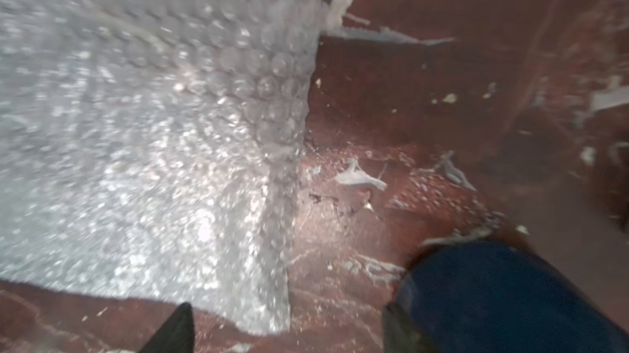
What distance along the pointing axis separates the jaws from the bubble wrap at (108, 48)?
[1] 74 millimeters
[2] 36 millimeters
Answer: 1
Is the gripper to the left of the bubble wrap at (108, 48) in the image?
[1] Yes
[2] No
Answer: 2
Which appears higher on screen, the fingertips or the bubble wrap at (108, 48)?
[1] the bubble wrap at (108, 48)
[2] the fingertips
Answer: 1
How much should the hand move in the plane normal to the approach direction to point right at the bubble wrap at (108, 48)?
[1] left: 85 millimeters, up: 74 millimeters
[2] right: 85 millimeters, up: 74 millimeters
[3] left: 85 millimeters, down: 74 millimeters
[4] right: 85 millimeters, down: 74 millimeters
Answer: 1
